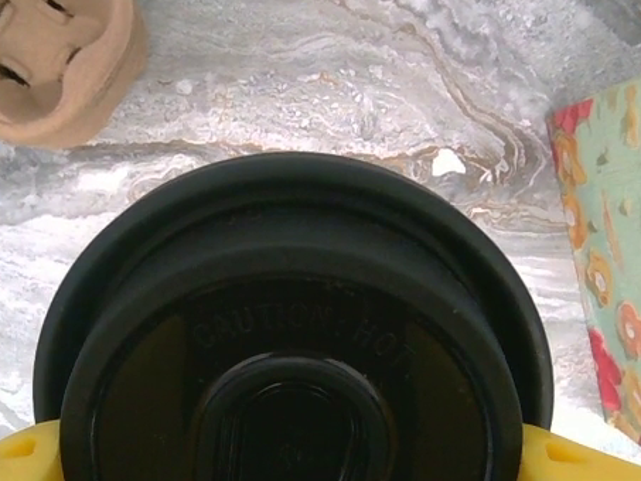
> Let me check the distance from the spot at [495, 453] to the spot at [580, 435]. Answer in metres.
About 0.349 meters
> Let me check the distance from the spot at [435, 306] to the spot at [191, 416]. Answer in metres.
About 0.038 meters
> Let me check the distance from the spot at [456, 321] to the spot at [258, 45]. Answer in metres.
About 0.326 meters
